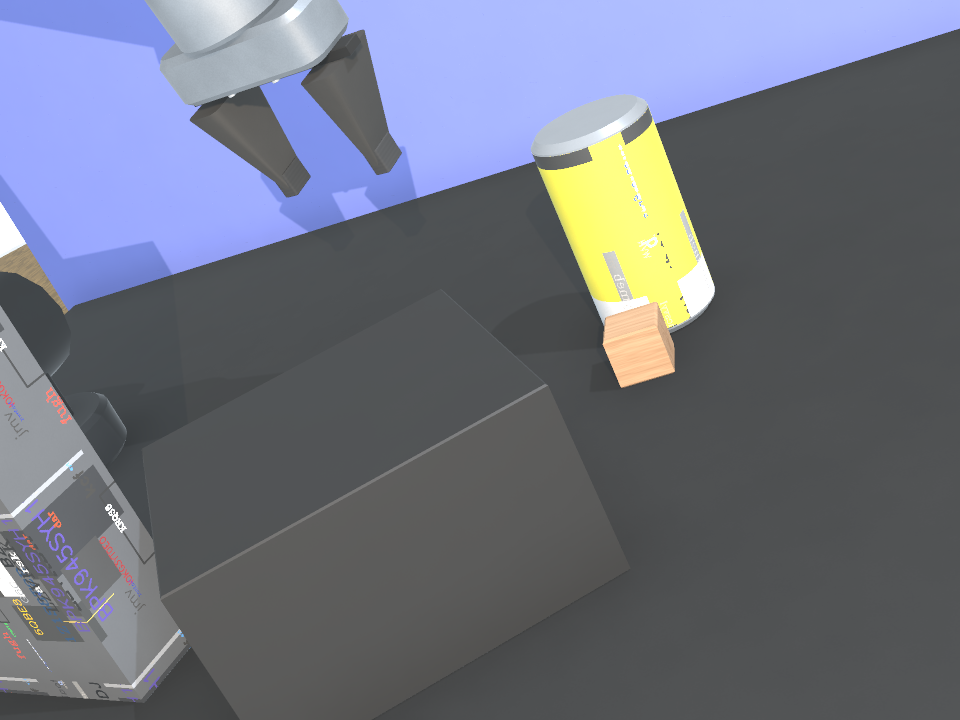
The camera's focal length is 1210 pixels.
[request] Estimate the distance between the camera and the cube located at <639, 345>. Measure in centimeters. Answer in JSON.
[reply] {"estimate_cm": 62}
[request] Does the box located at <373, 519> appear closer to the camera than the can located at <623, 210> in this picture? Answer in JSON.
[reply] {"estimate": true}
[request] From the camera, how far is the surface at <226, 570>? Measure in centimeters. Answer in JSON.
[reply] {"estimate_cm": 44}
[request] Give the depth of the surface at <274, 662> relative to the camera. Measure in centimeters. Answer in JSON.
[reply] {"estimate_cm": 46}
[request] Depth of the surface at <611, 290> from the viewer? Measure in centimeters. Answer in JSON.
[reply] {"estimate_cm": 66}
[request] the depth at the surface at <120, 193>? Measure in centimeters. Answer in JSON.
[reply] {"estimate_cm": 118}
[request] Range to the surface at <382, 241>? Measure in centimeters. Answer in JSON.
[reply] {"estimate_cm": 102}
